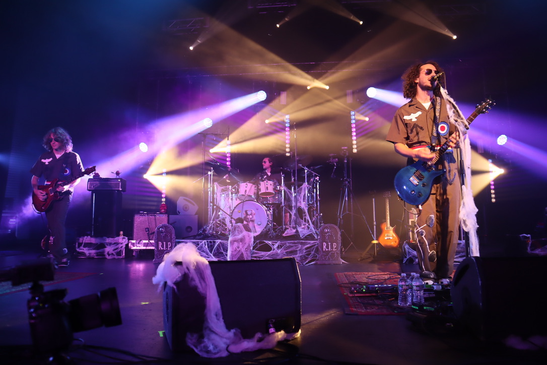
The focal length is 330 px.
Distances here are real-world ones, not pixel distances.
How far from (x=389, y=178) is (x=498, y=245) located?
3277mm

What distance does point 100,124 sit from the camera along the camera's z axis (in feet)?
32.9

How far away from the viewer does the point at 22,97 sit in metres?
8.94

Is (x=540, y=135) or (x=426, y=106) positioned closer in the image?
(x=426, y=106)

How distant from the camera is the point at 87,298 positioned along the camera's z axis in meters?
1.69

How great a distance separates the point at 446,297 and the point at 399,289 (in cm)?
40

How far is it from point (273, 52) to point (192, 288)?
8.54m

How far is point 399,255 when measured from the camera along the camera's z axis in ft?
22.0

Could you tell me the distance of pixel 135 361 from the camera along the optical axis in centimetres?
174

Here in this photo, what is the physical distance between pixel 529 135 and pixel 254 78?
26.5 feet

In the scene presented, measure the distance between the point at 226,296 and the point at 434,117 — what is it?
2.64 meters

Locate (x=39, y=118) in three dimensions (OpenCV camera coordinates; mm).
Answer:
(-6599, -1793, 9406)

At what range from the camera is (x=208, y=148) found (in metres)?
11.1

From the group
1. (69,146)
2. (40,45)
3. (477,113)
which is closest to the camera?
(477,113)

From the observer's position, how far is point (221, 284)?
1939mm

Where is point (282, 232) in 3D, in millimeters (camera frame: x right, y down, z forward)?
(216, 1161, 7742)

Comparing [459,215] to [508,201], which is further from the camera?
[508,201]

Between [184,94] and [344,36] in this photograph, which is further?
[184,94]

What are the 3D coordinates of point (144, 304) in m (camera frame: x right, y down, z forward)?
(-1.16, 1.10, 3.02)

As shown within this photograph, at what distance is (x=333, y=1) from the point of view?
7.30m

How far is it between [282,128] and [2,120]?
25.5ft

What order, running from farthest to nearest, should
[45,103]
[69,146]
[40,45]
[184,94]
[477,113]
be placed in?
1. [184,94]
2. [45,103]
3. [40,45]
4. [69,146]
5. [477,113]

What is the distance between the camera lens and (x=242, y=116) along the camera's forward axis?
36.5 ft
